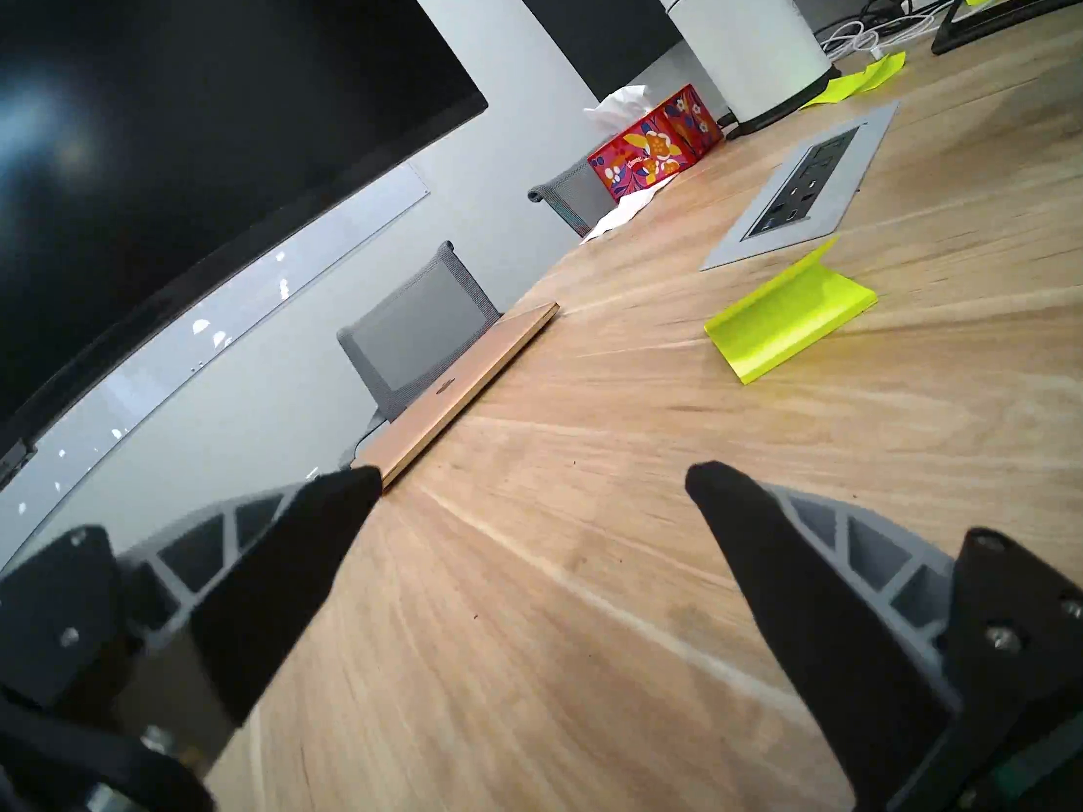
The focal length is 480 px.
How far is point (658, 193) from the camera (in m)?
0.821
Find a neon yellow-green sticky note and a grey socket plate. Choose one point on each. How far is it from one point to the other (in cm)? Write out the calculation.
Neon yellow-green sticky note: at (807, 302), depth ~ 24.6 cm
Grey socket plate: at (829, 208), depth ~ 32.9 cm
Gap across the image ~ 10.4 cm
Depth gap = 32.9 - 24.6 = 8.3 cm
Straight-line distance = sqrt(gap across the image**2 + depth gap**2) = sqrt(10.4**2 + 8.3**2) = 13.3 cm
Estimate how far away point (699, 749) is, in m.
0.115
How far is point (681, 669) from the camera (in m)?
0.140
